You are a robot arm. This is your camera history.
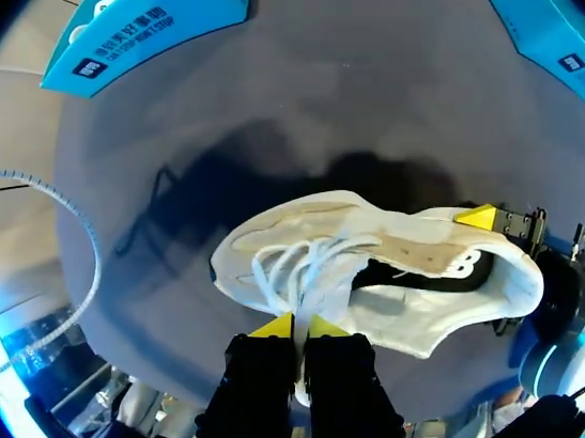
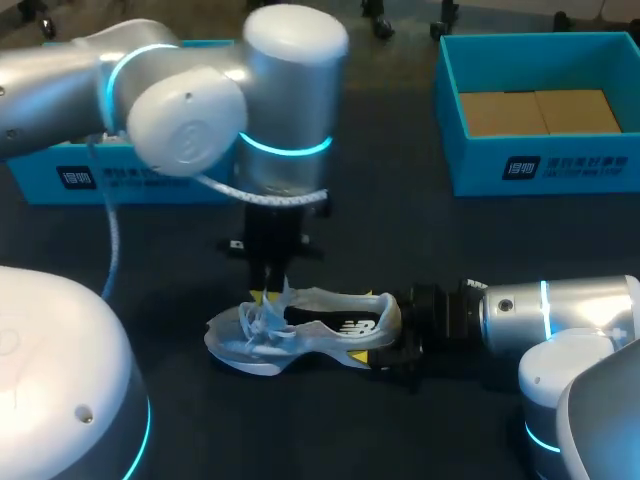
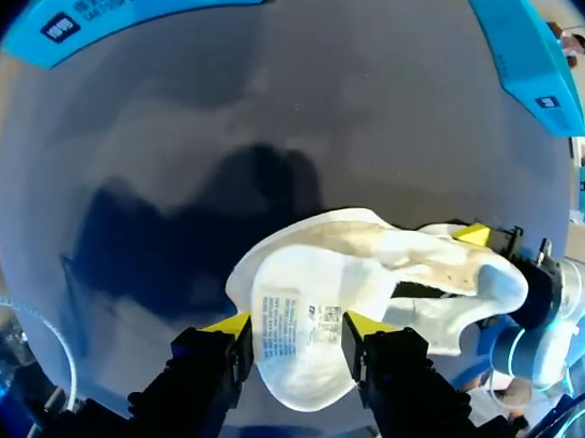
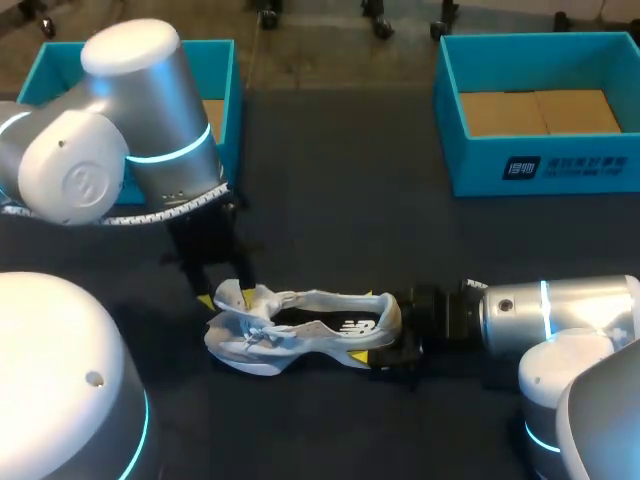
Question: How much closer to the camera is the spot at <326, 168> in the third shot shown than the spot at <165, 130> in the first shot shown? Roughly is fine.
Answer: 4cm

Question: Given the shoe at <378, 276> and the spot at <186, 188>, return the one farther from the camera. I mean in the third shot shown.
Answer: The spot at <186, 188>

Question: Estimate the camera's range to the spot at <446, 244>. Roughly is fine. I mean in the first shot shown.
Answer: Roughly 12cm

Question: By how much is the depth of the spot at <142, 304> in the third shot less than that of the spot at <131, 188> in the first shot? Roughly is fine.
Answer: 7cm

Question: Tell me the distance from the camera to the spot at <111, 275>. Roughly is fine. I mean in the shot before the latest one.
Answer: Roughly 19cm

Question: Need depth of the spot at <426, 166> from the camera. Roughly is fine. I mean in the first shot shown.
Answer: Roughly 20cm

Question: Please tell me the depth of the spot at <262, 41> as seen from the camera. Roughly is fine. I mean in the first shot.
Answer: Roughly 21cm

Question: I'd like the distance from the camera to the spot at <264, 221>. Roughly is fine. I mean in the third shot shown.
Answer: Roughly 20cm

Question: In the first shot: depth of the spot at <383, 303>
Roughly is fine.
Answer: Roughly 17cm

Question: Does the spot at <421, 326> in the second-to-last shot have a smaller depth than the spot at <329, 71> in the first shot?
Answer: Yes

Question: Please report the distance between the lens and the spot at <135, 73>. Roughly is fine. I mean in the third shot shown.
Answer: Roughly 16cm

